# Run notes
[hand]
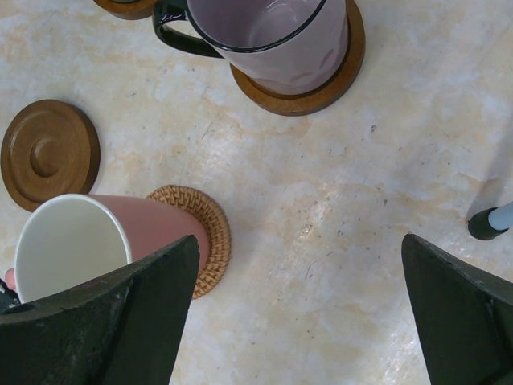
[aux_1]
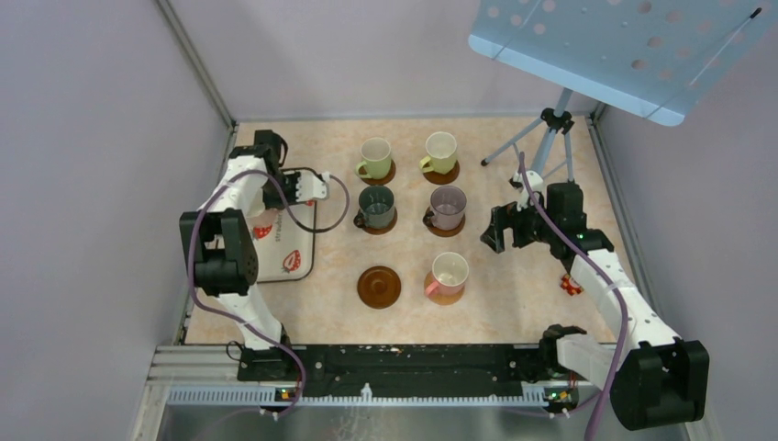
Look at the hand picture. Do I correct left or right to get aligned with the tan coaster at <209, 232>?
Left
